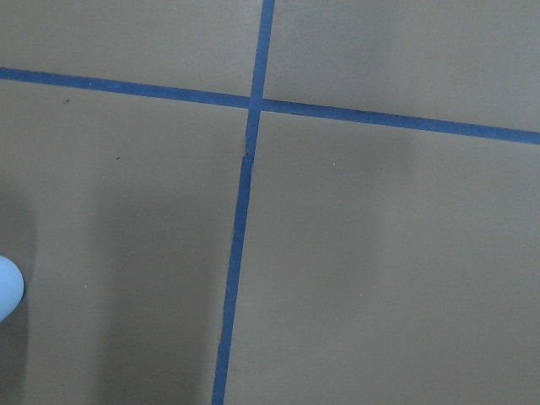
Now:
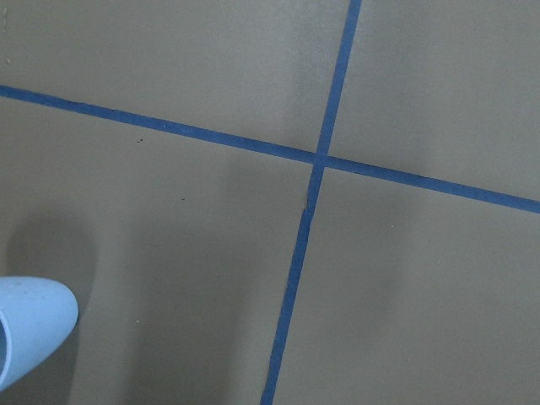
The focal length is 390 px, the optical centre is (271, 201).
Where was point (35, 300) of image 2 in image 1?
out of view
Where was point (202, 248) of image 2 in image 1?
[144, 206]
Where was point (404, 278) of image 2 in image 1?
[351, 216]
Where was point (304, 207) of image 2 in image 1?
[243, 154]
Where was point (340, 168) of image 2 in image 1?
[277, 110]
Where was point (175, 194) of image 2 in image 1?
[109, 153]
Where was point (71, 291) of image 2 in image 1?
[12, 262]
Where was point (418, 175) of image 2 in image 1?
[357, 110]
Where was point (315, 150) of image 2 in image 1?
[249, 94]
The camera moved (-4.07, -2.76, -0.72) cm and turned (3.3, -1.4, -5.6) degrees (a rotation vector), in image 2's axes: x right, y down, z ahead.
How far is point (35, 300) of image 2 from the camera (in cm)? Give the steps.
In image 1: out of view, so can't triangulate
Estimated depth ≈ 27.5 cm
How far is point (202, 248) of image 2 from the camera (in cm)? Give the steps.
In image 1: (144, 206)
Lens distortion: small
With the camera's turn undone = (144, 206) rotated by (-3.3, 1.4, 5.6) degrees = (153, 216)
Disparity in x = 153 − 202 = -49 px
Pixels from centre = 153 − 271 = -118 px
Depth = (focal length × move right − pixels from centre × move ahead) ÷ disparity = (390 × (-4.07) − (-118) × (-0.72)) ÷ (-49) = (-1587.3 − 84.96) ÷ (-49) = -1672.26 ÷ (-49) = 34.1 cm
